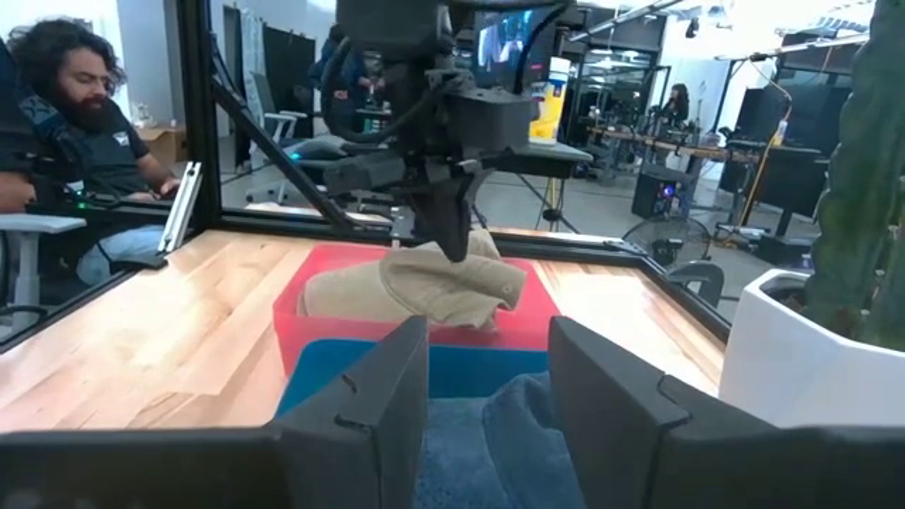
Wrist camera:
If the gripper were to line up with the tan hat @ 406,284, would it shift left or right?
Left

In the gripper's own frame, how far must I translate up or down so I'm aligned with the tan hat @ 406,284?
Down: 10.6 centimeters

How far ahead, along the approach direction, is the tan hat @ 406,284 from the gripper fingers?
Approx. 26.5 centimeters

